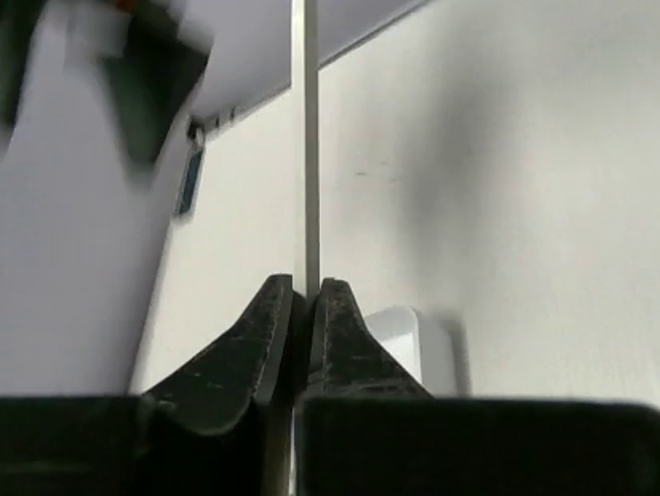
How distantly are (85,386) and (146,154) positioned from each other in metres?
0.38

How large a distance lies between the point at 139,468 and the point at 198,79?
32.6 centimetres

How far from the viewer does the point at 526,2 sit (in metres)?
0.51

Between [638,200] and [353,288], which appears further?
[353,288]

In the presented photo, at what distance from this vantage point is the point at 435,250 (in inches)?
18.10

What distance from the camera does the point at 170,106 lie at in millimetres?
334

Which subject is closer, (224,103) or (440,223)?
(440,223)

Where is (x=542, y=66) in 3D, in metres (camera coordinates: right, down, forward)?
(0.161, -0.137, 0.466)

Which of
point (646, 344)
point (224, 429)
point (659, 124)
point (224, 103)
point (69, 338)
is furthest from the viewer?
point (224, 103)

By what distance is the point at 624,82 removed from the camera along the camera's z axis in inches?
16.28

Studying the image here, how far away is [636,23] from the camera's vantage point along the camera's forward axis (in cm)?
42.6

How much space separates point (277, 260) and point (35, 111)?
31.8cm

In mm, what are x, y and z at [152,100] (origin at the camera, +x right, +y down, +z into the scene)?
(-96, -80, 337)

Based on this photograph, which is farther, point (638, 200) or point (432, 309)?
point (432, 309)

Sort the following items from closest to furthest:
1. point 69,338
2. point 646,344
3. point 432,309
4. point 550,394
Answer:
point 646,344 < point 550,394 < point 432,309 < point 69,338

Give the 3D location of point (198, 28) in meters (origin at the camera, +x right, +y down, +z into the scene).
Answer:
(-0.153, -0.257, 0.724)

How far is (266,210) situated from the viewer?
622mm

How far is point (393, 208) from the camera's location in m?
0.51

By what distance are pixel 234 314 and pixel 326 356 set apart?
1.635 ft

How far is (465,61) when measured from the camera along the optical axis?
1.717 ft

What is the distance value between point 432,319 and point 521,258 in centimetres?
7.4

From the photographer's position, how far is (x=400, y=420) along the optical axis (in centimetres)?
3.4

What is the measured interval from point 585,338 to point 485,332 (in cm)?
6.5
